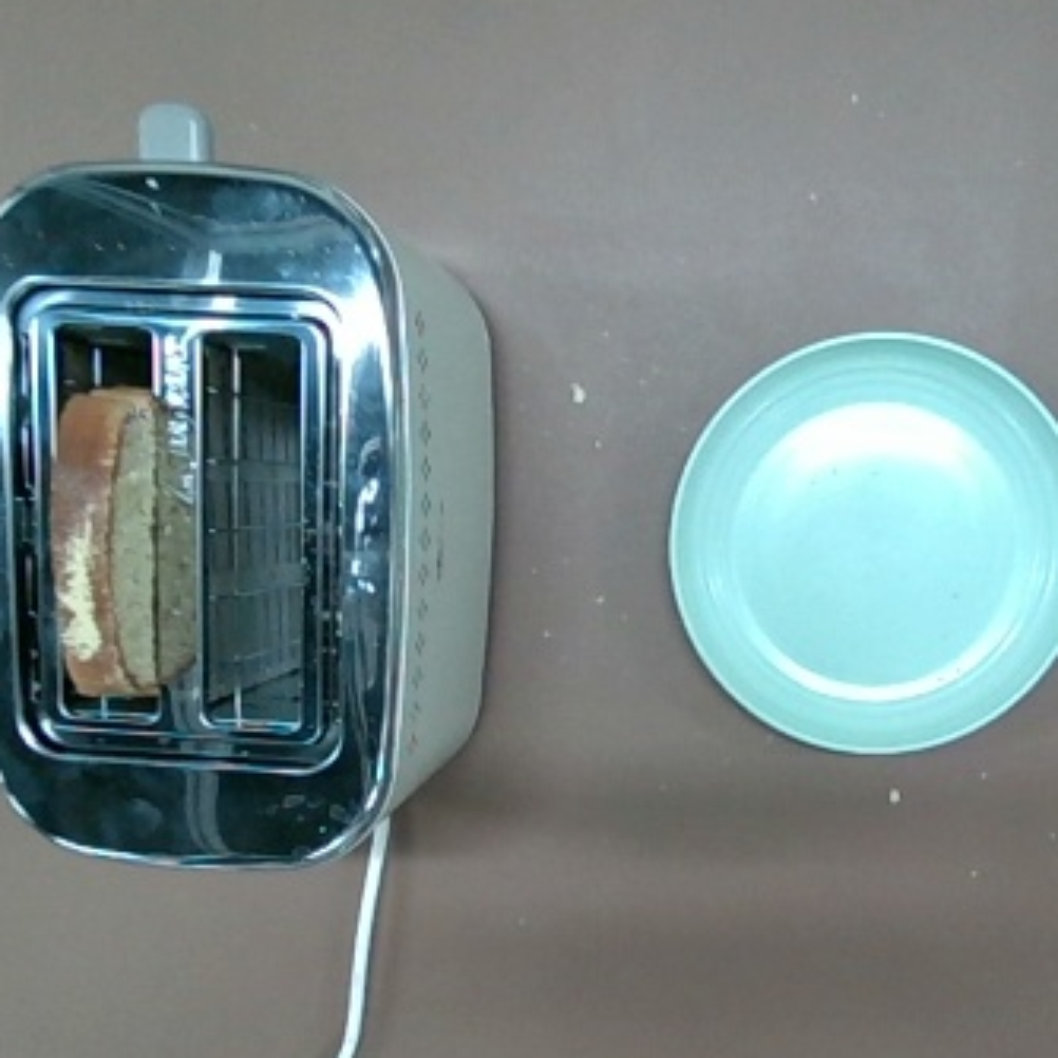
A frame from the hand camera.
I need the actual distance from the toaster at pixel (308,356) to the bread slice at pixel (125,562), not the on-screen one. 9.2 centimeters
wondering how long the bread slice at pixel (125,562) is 10.0 centimeters
Which one is less deep in the scene, the bread slice at pixel (125,562) or the mint-green plate? The bread slice
